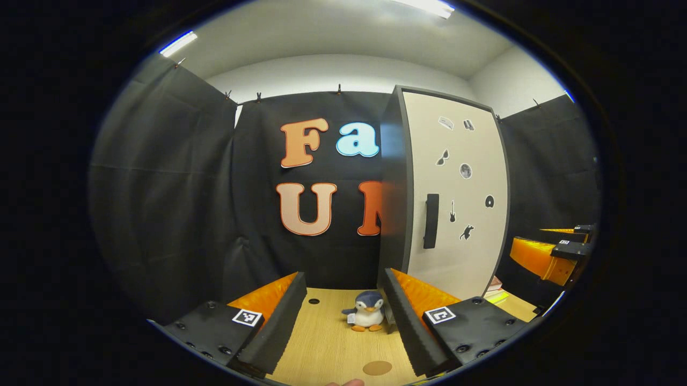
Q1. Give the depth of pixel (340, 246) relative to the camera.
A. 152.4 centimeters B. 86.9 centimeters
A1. B

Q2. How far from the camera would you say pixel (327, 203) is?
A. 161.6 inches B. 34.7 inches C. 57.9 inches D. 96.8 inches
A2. B

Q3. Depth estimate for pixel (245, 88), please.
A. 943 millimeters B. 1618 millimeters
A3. A

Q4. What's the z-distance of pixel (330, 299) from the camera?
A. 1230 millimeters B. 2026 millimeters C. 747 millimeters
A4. C

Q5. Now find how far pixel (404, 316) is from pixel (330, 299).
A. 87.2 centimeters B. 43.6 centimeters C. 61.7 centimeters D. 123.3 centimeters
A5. A

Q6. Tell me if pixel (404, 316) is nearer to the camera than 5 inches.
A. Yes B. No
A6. A

